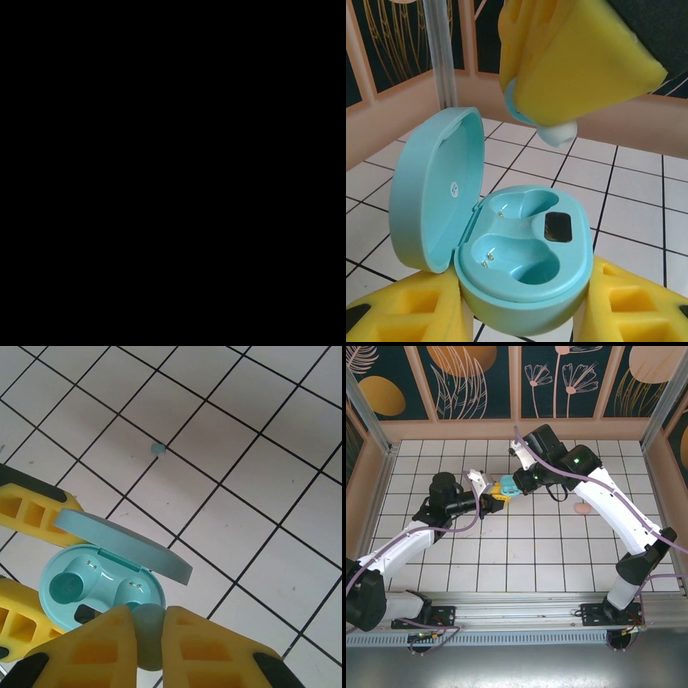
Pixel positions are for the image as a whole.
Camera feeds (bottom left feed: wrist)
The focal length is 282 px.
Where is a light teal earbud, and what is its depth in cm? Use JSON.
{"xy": [147, 620], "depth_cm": 8.5}
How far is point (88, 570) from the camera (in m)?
0.13
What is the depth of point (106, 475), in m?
0.44
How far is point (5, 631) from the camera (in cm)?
12.0
